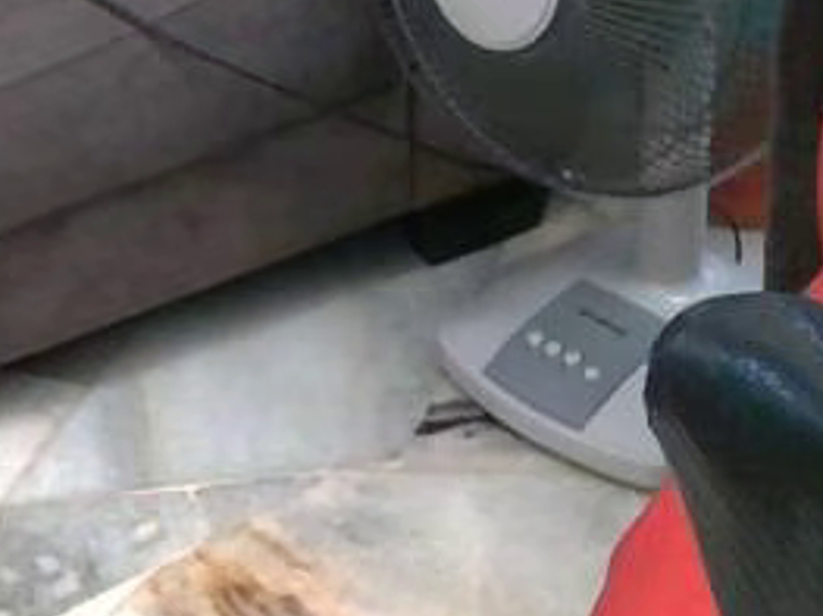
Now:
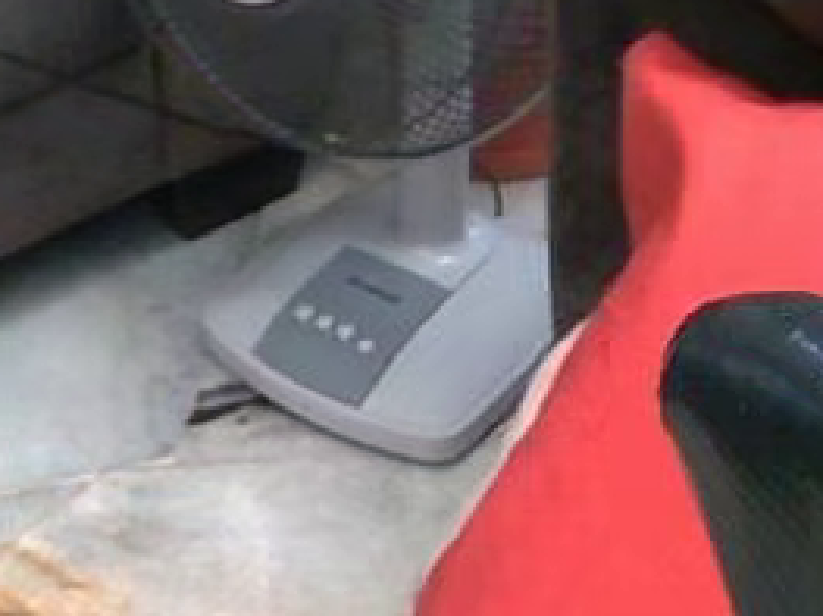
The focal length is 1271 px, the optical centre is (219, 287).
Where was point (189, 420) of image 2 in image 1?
[418, 430]
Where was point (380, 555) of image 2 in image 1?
[590, 569]
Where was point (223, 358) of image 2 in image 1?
[456, 375]
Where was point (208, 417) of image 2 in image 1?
[436, 428]
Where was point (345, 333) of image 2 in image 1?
[572, 360]
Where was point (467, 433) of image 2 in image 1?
hidden
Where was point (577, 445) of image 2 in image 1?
hidden
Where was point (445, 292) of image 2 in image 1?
hidden
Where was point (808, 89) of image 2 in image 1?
out of view
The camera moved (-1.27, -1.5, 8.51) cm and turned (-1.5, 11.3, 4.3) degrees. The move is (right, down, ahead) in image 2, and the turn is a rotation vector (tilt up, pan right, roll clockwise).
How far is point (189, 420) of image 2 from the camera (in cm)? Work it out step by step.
Same point in image 1: (418, 430)
Lens distortion: small
Corrected for the turn = (418, 430) rotated by (1.5, -11.3, -4.3) degrees = (174, 389)
Disparity in y = 389 - 420 = -31 px
Pixels from centre = 389 - 287 = 102 px
Depth = (focal length · move down - pixels from centre · move ahead) / disparity = (1271 · (-1.5) - 102 · 8.51) / (-31) = (-1906.5 - 868.02) / (-31) = -2774.52 / (-31) = 89.5 cm
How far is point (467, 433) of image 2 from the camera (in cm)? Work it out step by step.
Same point in image 1: hidden, so can't triangulate
Depth ≈ 82.5 cm
